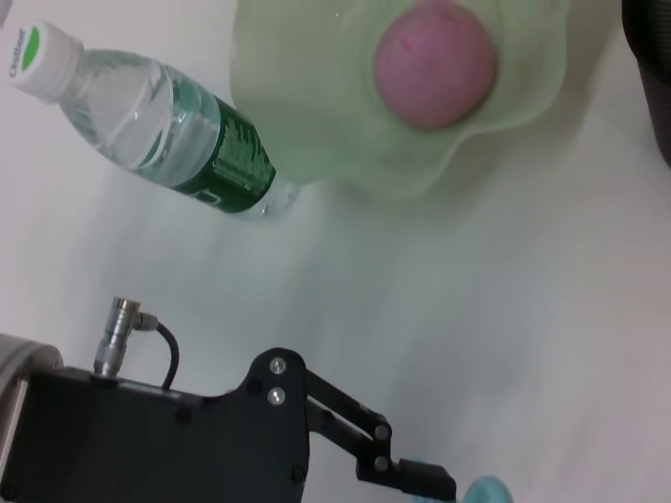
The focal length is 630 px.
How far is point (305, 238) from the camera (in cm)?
39.7
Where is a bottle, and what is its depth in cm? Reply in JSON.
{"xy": [143, 114], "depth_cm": 31.3}
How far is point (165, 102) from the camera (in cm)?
31.7
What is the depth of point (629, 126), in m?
0.312
